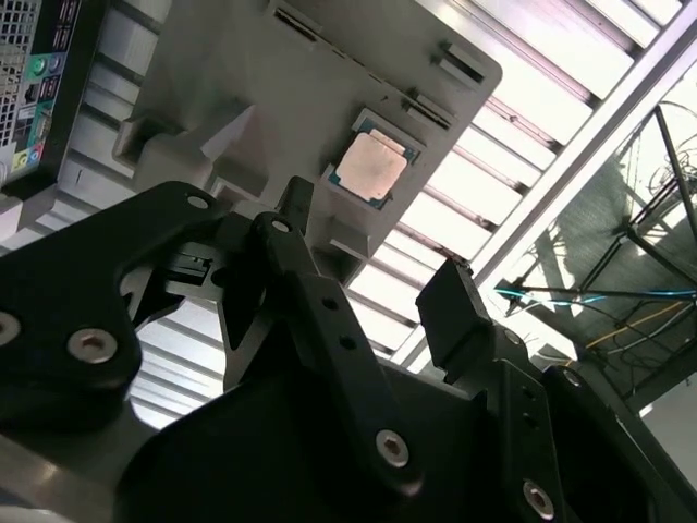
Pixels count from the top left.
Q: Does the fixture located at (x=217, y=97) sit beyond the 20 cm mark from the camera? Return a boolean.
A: True
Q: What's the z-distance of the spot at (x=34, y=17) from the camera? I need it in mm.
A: It's roughly 240 mm from the lens.
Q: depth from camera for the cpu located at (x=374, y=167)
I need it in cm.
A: Looks like 32.0 cm.
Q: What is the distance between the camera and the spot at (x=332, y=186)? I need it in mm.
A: 331 mm, roughly.
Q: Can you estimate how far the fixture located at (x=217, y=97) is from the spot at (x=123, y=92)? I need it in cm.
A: 7.1 cm or so.
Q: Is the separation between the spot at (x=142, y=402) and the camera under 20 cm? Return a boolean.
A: False
